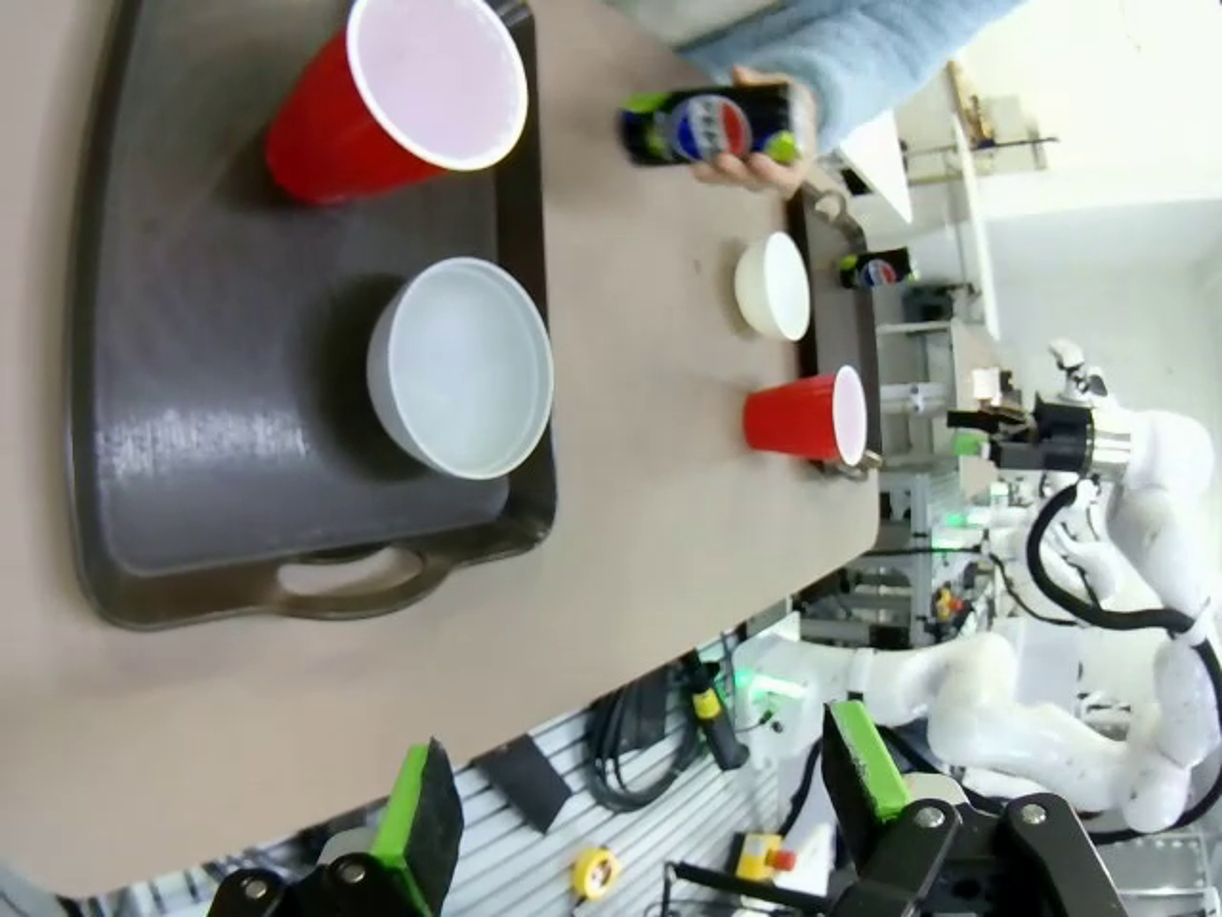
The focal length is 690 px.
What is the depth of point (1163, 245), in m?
2.556
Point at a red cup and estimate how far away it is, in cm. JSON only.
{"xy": [812, 419], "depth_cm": 63.0}
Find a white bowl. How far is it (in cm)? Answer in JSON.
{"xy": [461, 371], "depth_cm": 38.7}
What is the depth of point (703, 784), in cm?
96.2
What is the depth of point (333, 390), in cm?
34.5
